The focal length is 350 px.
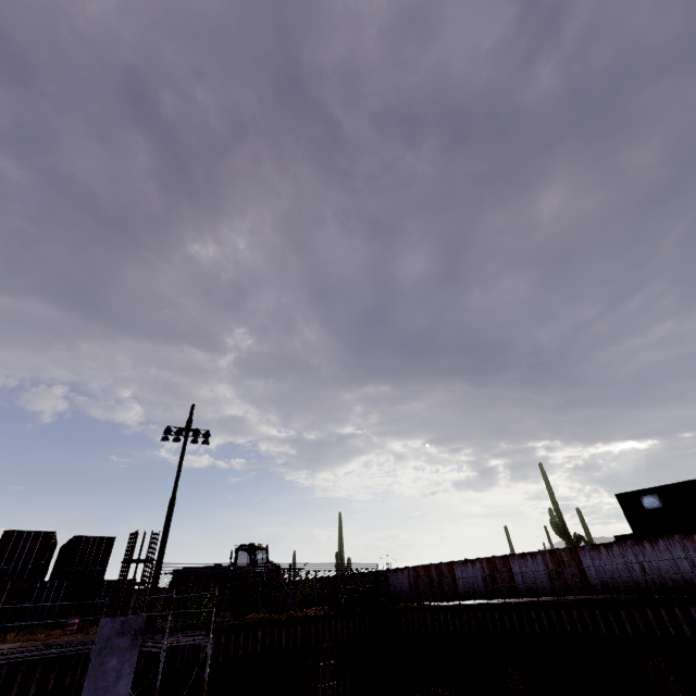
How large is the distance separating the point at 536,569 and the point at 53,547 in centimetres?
3115

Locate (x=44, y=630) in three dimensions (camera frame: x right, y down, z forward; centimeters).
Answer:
(-1511, 1403, 1730)

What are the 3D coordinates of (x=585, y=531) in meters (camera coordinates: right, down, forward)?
(18.24, 14.07, 26.72)

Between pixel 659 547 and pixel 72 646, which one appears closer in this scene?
pixel 72 646

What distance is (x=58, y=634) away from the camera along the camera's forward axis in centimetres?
1741

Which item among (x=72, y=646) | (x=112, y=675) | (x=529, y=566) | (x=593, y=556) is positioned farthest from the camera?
(x=529, y=566)

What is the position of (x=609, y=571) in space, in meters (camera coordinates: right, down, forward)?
(13.55, 11.58, 18.03)

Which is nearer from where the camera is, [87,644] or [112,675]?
[112,675]

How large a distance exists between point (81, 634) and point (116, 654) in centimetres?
1748

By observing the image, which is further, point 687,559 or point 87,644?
point 687,559

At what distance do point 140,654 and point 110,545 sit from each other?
40.4 ft

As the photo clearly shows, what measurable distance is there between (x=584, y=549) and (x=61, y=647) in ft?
78.6

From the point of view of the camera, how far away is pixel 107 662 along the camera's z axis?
616cm

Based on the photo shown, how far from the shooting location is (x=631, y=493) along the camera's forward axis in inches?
876

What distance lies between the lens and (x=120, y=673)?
621 centimetres

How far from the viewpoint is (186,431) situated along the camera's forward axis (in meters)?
21.1

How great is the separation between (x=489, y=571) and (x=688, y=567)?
9880 mm

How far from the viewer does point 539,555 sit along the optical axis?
20.5 meters

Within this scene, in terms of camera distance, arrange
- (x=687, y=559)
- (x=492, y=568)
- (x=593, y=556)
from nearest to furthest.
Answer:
(x=687, y=559) → (x=593, y=556) → (x=492, y=568)

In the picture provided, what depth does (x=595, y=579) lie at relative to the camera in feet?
54.7

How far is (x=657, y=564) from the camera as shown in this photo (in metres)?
16.9

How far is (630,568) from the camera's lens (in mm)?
17531

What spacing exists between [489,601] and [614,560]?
7629 millimetres
